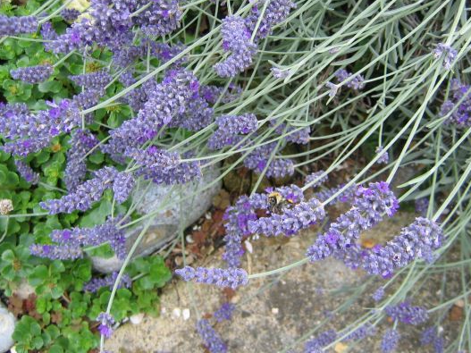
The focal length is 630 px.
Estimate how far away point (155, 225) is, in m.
0.712
